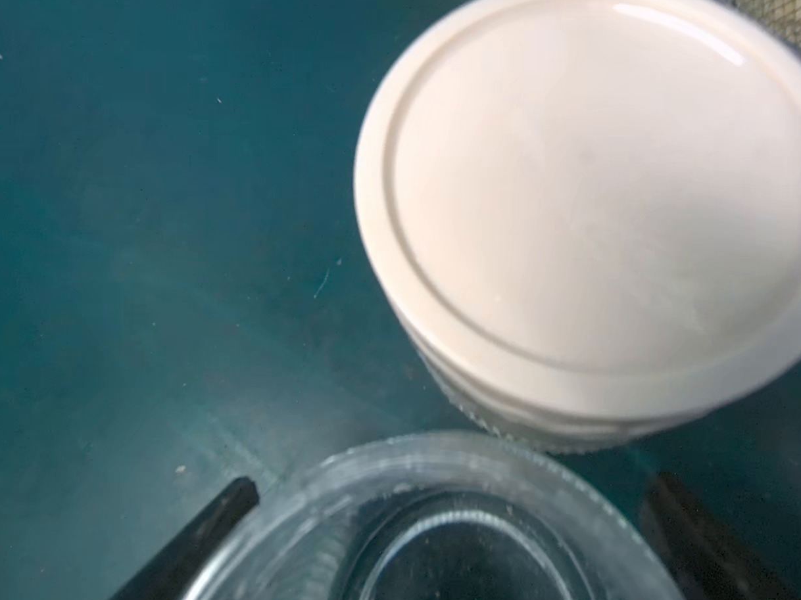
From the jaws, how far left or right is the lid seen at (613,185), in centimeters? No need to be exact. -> 3 cm to the right
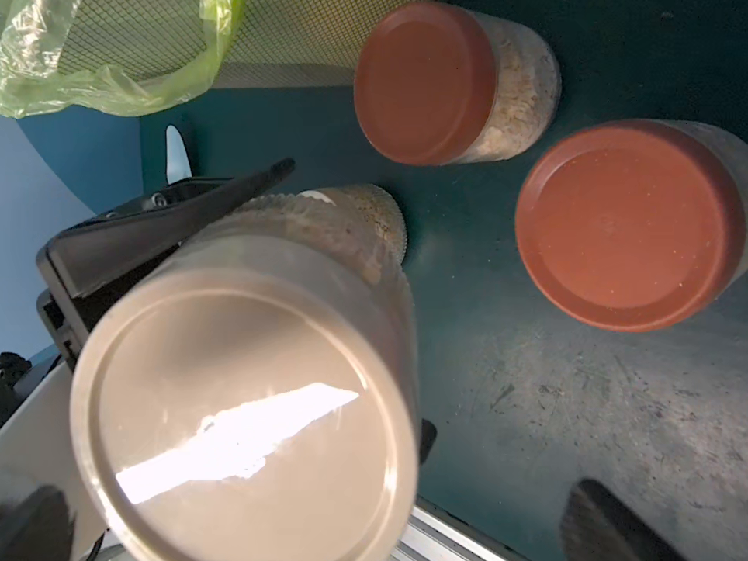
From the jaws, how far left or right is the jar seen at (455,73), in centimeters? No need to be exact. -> 7 cm to the right
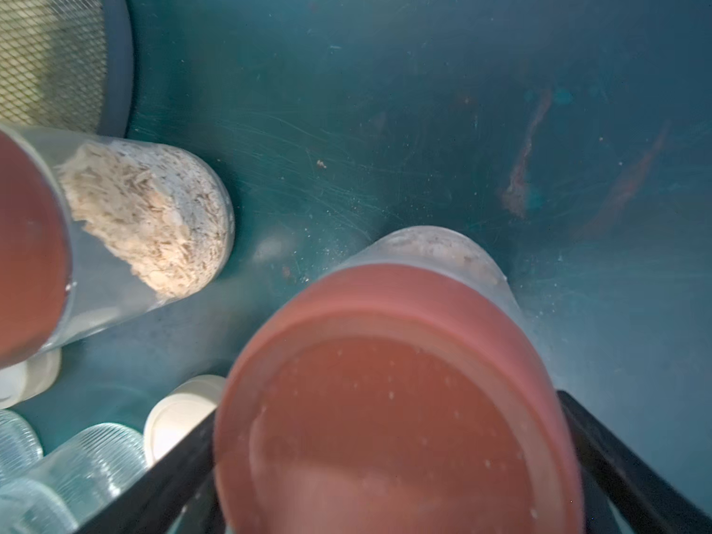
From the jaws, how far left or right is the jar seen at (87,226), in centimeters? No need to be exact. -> 11 cm to the left
